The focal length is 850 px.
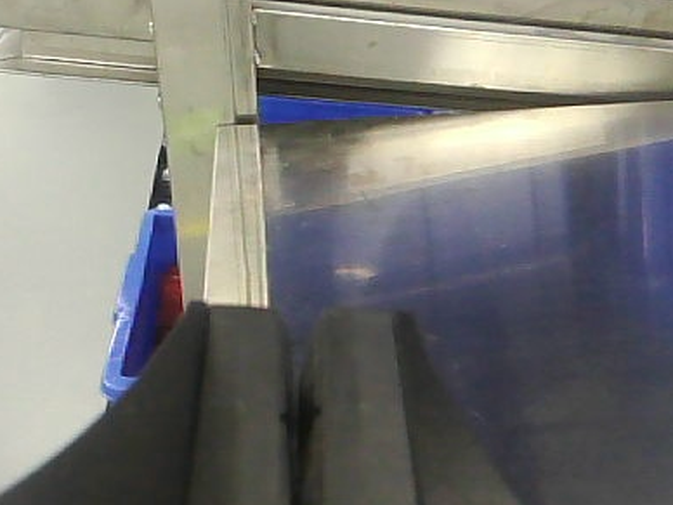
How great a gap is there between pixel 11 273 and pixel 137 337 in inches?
46.81

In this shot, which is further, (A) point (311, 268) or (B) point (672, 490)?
(A) point (311, 268)

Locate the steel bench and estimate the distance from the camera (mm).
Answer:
[573,321], 370 mm

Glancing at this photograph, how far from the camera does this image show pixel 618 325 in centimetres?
37.1

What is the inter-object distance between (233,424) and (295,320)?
292 mm

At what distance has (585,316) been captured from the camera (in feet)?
1.224

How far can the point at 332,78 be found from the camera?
580 millimetres

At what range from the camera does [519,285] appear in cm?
39.0

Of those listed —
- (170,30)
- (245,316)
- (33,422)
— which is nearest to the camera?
(245,316)

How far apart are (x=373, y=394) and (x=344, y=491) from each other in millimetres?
16

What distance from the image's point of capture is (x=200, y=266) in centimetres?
59.4

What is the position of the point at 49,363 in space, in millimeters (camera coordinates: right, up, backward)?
(-530, -205, -1576)

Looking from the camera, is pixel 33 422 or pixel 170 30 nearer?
pixel 170 30

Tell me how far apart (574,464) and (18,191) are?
211.2cm

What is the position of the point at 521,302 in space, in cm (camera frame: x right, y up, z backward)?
(7.9, -2.1, -38.0)

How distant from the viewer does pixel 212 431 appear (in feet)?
0.288

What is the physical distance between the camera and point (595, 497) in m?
0.290

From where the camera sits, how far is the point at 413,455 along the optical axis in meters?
0.085
